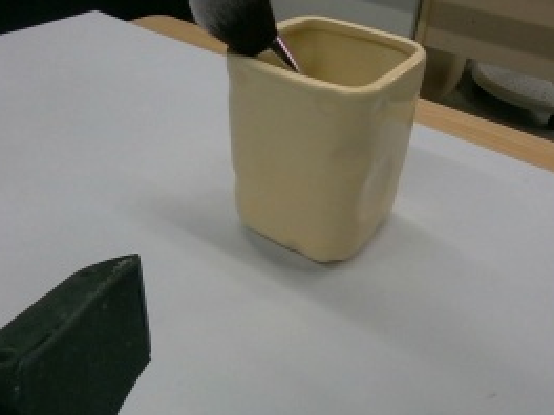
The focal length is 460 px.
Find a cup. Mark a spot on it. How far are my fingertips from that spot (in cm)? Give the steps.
Where the fingertips would meet: at (352, 269), depth ≈ 11.2 cm
Cup: at (322, 120), depth ≈ 20.1 cm
Forward = object depth − fingertip depth = 20.1 − 11.2 = 8.9 cm
Right of the fingertips ≈ -0.6 cm
Down from the fingertips ≈ -6.0 cm
Straight-line distance = √(forward² + right² + down²) = √(8.9² + (-0.6)² + (-6.0)²) = 10.8 cm
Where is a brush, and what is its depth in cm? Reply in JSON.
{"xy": [233, 13], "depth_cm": 19.0}
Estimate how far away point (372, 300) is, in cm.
25.2
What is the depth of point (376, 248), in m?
0.284
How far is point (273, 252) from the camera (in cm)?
27.5
